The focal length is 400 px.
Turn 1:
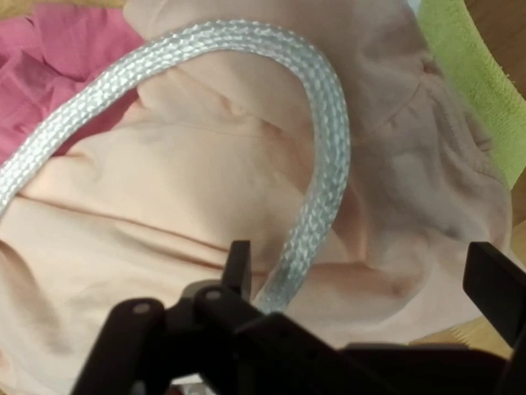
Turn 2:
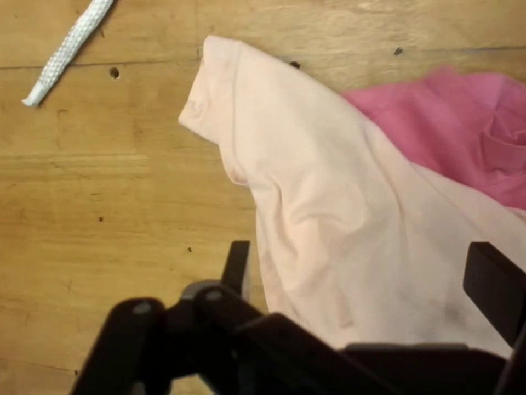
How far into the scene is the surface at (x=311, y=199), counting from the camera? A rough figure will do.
12 in
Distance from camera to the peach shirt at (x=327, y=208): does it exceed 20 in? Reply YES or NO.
NO
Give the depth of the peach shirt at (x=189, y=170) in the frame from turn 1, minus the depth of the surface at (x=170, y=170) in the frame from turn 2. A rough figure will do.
-7 in
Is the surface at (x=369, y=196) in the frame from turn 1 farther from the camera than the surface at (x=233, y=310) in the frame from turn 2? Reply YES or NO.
YES
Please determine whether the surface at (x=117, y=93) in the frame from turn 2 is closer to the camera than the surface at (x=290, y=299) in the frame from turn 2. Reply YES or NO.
NO
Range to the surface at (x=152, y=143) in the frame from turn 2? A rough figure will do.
14 in
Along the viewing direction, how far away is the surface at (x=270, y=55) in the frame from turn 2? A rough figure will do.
12 in
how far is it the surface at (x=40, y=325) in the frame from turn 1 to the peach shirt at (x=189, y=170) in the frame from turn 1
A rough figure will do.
4 in
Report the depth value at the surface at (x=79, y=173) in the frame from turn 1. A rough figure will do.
8 in
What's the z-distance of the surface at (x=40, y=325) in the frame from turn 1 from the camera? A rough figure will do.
8 in
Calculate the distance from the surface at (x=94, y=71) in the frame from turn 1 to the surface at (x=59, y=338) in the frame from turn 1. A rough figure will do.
5 in
